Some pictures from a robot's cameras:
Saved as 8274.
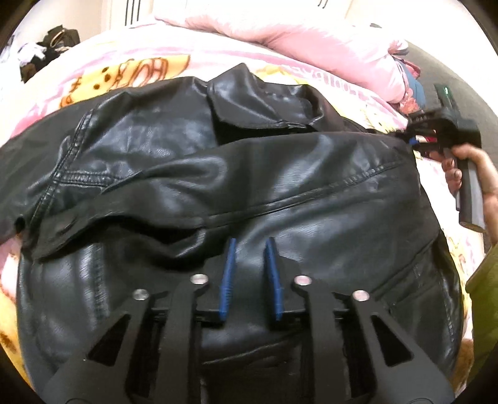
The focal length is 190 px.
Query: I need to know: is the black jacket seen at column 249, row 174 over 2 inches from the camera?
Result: Yes
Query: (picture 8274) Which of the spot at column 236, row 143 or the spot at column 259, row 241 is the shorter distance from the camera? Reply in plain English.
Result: I'd say the spot at column 259, row 241.
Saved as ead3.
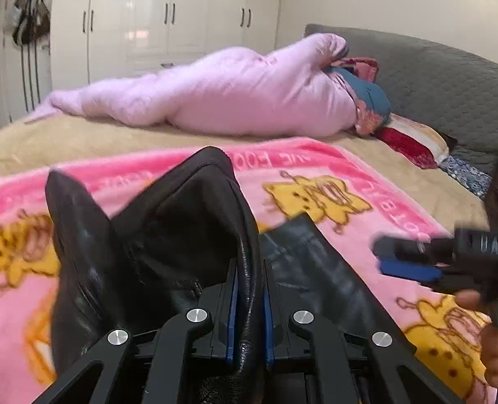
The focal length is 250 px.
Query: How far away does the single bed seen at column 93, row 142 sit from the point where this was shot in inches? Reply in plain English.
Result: Depth: 28.2 inches.
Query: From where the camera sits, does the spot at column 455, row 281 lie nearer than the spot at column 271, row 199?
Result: Yes
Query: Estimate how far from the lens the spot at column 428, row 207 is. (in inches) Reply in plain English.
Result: I'd say 21.8 inches.
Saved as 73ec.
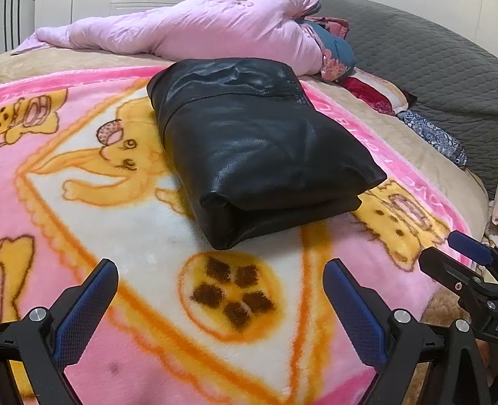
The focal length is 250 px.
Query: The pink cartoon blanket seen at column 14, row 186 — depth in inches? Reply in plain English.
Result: Roughly 8.4 inches from the viewpoint.
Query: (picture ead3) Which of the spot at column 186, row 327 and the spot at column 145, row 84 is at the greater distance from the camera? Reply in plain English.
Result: The spot at column 145, row 84 is further away.
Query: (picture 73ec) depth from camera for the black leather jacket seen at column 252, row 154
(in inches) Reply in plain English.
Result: The camera is 8.3 inches from the black leather jacket seen at column 252, row 154.
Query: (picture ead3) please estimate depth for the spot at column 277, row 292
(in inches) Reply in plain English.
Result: Close to 3.5 inches.
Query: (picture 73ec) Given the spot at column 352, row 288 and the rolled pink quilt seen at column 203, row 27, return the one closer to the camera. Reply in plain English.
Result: The spot at column 352, row 288 sits closer.
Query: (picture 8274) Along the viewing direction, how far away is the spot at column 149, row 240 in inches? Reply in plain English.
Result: Looks like 3.6 inches.
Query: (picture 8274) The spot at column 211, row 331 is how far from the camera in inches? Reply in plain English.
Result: Roughly 2.8 inches from the viewpoint.
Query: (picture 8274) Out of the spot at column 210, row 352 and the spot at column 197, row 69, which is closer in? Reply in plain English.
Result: Looks like the spot at column 210, row 352.
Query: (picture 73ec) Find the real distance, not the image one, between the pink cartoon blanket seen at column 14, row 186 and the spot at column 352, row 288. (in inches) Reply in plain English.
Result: I'd say 14.1 inches.
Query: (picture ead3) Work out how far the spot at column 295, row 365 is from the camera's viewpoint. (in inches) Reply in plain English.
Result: I'd say 2.4 inches.
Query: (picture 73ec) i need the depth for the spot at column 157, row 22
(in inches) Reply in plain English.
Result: Its depth is about 27.4 inches.
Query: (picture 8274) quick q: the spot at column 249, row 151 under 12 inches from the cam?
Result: Yes
